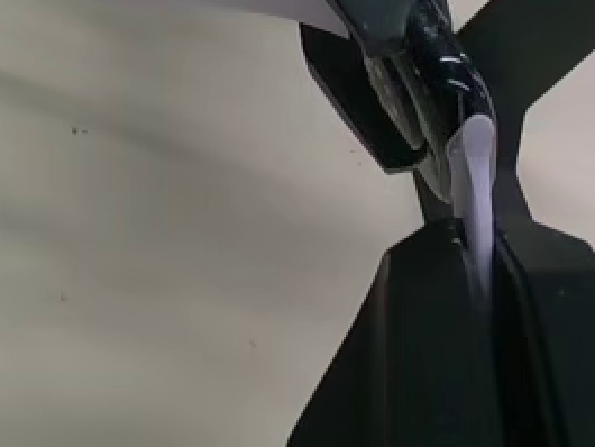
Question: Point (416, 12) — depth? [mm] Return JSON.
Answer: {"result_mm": 112}

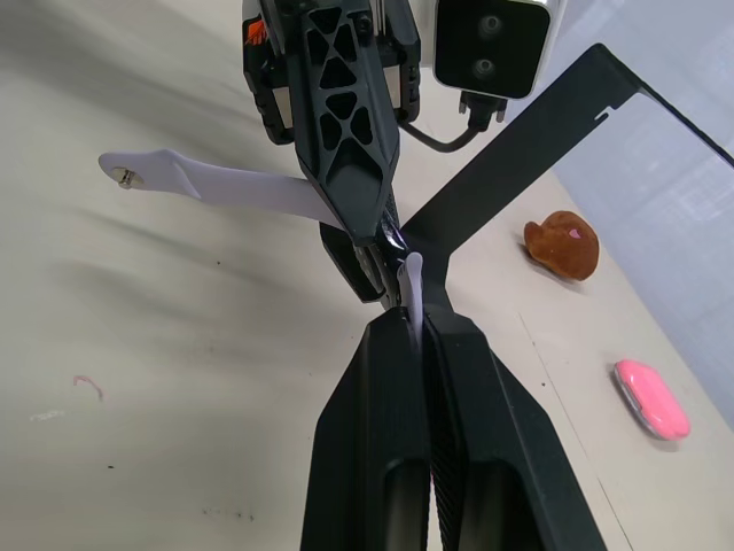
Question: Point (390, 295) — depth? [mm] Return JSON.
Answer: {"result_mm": 120}

